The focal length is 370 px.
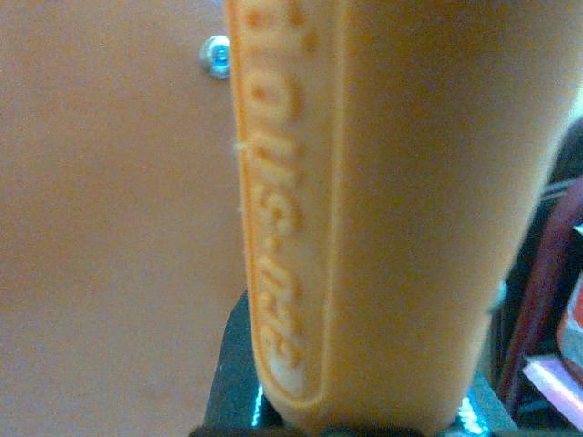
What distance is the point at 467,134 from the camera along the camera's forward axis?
44mm

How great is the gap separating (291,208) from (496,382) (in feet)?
3.07

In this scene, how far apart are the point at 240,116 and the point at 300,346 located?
0.04 m

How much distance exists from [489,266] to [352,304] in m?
0.02

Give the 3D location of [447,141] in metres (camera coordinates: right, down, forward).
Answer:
(0.018, -0.009, 0.044)

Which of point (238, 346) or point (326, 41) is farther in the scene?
point (238, 346)

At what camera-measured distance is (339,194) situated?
5.0cm

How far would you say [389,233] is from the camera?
0.164 ft

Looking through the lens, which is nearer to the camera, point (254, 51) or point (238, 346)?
point (254, 51)

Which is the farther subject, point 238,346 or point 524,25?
point 238,346

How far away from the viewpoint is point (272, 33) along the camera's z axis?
1.86 inches

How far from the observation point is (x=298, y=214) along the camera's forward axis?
0.06 m

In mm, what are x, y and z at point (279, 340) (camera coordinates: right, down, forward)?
(-3, 21, 64)

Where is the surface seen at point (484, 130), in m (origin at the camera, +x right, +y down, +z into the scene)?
(0.022, -0.010, 0.044)

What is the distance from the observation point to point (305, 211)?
5.4 centimetres

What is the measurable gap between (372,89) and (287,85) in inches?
0.46

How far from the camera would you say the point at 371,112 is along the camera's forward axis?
0.04 metres

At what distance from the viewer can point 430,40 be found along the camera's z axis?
4.0 centimetres

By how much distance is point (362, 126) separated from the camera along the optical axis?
4.6 centimetres
